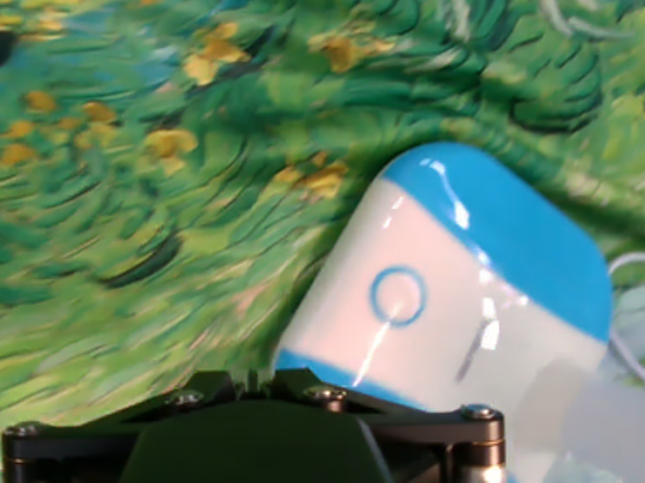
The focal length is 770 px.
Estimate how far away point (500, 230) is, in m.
0.369
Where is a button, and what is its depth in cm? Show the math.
Position in the image: (398, 293)
Endpoints: (397, 266), (397, 326)
Apparent size = 326 - 266 = 60 px
True size ≈ 2.7 cm
Depth = focal length * true size / apparent size = 770 * 2.7 / 60 = 34.6 cm
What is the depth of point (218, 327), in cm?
34.5
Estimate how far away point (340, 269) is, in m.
0.348
